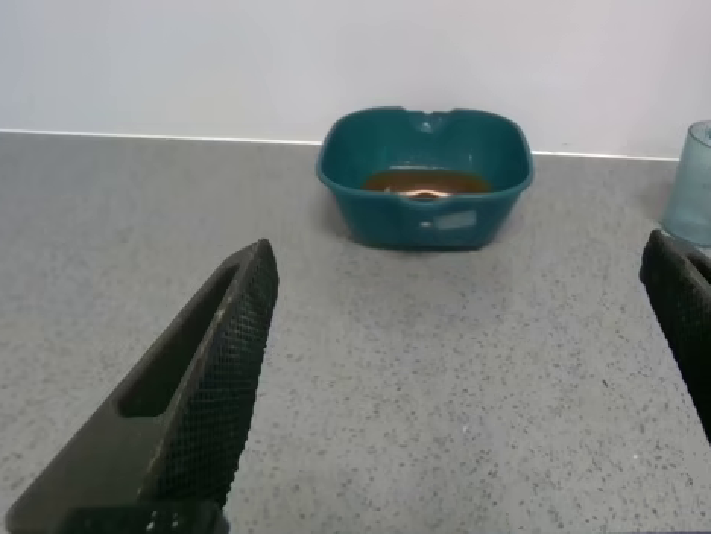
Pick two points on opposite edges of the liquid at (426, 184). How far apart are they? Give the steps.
True span: about 14.9 cm
Endpoints: (363, 184), (488, 184)
Apparent span = 488 - 363 = 125 px
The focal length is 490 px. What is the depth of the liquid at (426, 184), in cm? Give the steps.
Distance = focal length * true span / apparent span = 490 * 14.9 / 125 = 58.4 cm
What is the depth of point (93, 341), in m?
0.40
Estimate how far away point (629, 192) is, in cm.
60.3
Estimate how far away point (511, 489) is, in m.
0.31
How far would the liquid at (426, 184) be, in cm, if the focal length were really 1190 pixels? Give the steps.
Distance = focal length * true span / apparent span = 1190 * 14.9 / 125 = 141.8 cm
